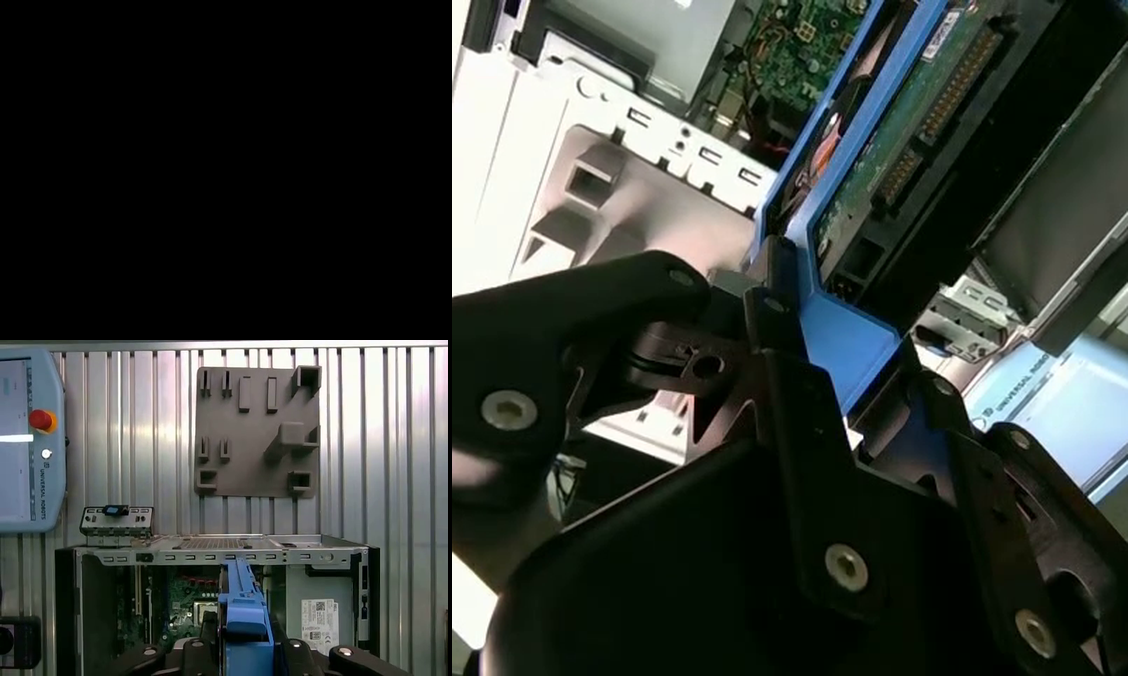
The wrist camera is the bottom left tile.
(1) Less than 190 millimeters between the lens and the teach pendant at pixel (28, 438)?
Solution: No.
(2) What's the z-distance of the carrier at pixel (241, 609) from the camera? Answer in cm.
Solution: 12.6 centimeters.
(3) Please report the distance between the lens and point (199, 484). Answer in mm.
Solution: 429 millimeters.
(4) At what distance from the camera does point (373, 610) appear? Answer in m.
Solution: 0.304 meters.
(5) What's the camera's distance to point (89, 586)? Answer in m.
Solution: 0.335 meters.
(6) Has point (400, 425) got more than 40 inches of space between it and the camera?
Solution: No.
